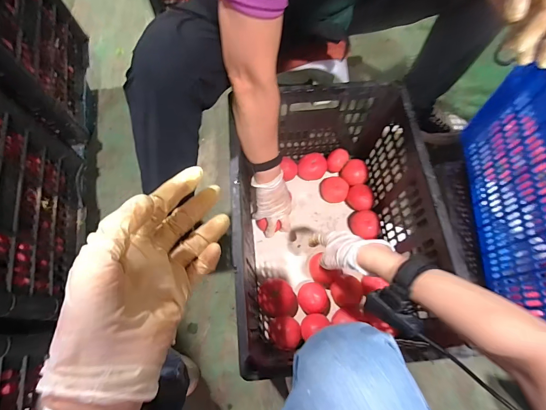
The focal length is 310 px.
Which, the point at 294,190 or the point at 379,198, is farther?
the point at 294,190

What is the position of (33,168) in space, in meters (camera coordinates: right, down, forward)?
(-0.457, -0.069, 0.587)

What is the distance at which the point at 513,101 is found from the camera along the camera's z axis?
0.587m

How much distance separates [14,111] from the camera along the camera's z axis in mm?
552

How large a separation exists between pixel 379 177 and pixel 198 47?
51.6 cm

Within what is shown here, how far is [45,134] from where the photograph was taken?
0.638 metres

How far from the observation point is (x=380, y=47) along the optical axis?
1131mm

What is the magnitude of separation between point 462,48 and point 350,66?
1.406 feet

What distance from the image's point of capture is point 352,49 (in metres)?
1.161

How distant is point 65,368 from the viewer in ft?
0.524

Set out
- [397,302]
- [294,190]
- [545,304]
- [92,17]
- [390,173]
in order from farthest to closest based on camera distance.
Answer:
[92,17]
[294,190]
[390,173]
[545,304]
[397,302]

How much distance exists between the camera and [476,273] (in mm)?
664

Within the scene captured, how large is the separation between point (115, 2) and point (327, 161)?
4.207ft

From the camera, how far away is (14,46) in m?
0.583

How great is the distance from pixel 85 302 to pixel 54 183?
0.606 meters

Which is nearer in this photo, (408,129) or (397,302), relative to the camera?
(397,302)

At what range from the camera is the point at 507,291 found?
0.574 meters

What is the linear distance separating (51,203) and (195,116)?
1.216ft

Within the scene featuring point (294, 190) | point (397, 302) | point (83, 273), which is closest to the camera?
point (83, 273)

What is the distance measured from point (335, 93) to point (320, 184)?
0.885ft

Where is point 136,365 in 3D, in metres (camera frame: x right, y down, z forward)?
(-0.085, 0.099, 0.189)

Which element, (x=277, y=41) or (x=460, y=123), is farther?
(x=460, y=123)

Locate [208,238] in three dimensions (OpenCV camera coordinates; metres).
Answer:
(-0.053, 0.028, 0.253)
